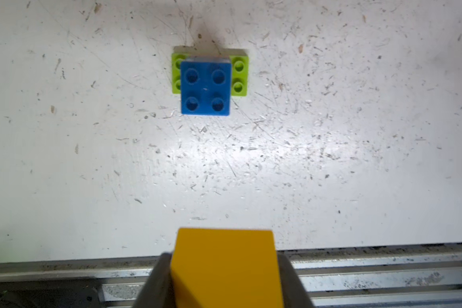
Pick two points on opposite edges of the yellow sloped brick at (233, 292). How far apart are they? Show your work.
Real size ≈ 2.9 cm
Edge pixels: (175, 292), (281, 292)
Apparent size = 281 - 175 = 106 px
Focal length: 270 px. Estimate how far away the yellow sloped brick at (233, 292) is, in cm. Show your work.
Depth = focal length * real size / apparent size = 270 * 2.9 / 106 = 7.4 cm
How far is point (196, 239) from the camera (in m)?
0.080
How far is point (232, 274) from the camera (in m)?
0.072
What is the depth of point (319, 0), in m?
0.213
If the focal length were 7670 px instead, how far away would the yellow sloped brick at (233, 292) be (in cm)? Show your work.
Depth = focal length * real size / apparent size = 7670 * 2.9 / 106 = 209.8 cm
